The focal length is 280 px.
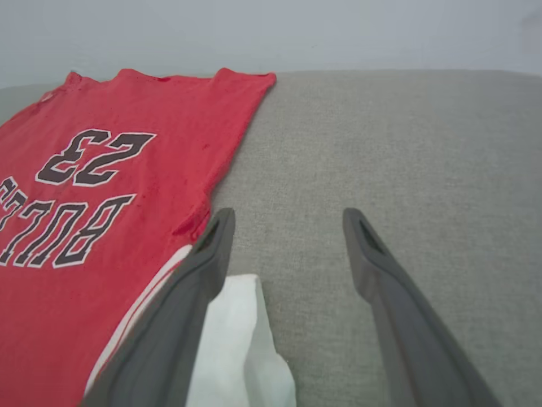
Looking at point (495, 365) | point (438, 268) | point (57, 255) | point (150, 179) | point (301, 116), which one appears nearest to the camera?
point (495, 365)

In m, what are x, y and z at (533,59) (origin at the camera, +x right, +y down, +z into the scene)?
(0.461, -0.253, 0.435)

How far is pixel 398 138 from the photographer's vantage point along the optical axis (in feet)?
0.817

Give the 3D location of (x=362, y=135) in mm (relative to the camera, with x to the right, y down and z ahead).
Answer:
(87, -65, 257)

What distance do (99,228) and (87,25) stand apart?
0.576 m

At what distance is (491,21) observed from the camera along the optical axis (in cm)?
41.3

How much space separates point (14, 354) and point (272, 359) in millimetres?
167

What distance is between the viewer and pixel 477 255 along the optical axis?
171 mm

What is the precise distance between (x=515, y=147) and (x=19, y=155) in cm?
50.2

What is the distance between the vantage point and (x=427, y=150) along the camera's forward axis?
23.6 centimetres

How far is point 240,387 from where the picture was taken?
0.410 ft

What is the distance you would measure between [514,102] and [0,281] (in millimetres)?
503

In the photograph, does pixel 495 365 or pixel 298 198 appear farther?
pixel 298 198

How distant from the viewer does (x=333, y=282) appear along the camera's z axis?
0.565 ft

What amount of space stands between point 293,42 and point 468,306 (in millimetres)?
512

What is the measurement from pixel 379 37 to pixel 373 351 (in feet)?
1.690

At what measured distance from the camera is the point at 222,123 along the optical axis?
0.963 ft

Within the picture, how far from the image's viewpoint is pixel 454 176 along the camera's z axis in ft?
0.702

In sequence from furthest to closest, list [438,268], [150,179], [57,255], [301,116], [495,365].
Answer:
1. [301,116]
2. [150,179]
3. [57,255]
4. [438,268]
5. [495,365]

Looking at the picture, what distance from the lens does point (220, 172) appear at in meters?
0.241

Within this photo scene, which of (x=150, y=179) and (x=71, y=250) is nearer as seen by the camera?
(x=71, y=250)

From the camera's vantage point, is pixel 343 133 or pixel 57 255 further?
pixel 343 133

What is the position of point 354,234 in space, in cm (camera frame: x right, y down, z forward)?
(2.8, 1.0, 9.0)
